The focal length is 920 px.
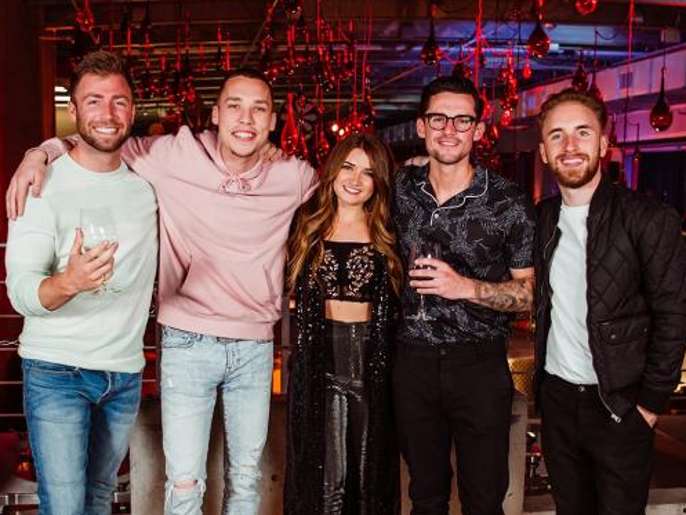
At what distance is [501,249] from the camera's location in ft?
9.01

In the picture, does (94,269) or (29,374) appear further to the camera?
(29,374)

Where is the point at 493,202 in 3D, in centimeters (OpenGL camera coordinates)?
(45, 16, -274)

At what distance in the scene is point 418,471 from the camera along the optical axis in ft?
9.21

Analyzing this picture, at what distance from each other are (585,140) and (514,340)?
10.3 meters

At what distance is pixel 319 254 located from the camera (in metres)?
2.76

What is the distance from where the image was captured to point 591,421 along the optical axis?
2.63 meters

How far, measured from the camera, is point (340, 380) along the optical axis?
2807 millimetres

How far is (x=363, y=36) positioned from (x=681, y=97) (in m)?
6.73

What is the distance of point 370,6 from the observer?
40.7 feet

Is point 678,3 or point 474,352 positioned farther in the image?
point 678,3

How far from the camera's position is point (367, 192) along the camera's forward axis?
273 centimetres

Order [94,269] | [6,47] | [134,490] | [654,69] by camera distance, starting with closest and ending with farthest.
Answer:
[94,269], [134,490], [6,47], [654,69]

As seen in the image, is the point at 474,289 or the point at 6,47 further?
the point at 6,47

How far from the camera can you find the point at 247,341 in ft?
9.15

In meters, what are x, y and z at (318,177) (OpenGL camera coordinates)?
(-0.08, 0.25, -2.96)

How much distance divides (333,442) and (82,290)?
3.23 ft

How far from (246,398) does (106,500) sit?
55 centimetres

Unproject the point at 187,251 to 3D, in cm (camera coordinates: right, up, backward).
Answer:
(-46, 1, -273)

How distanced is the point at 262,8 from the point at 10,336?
5.74 metres

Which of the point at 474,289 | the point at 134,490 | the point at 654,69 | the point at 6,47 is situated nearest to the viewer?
the point at 474,289

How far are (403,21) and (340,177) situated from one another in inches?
418

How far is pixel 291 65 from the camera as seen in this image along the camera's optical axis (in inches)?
376
